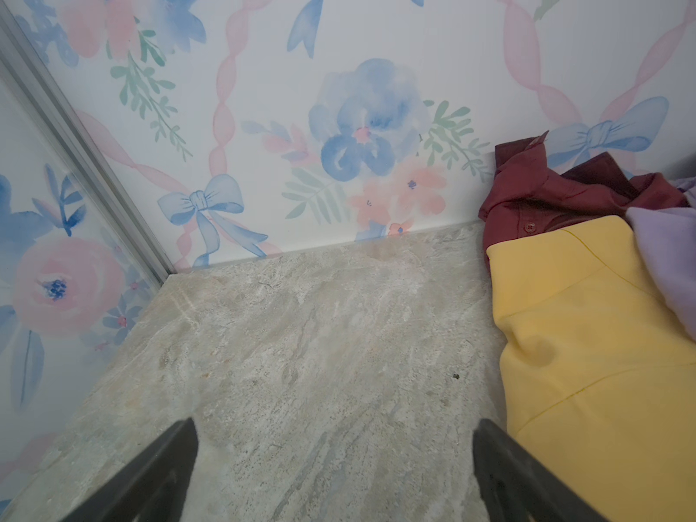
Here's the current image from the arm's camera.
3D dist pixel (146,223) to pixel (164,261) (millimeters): 68
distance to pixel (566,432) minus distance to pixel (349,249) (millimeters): -273
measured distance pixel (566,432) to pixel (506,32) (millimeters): 376
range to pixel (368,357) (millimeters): 295
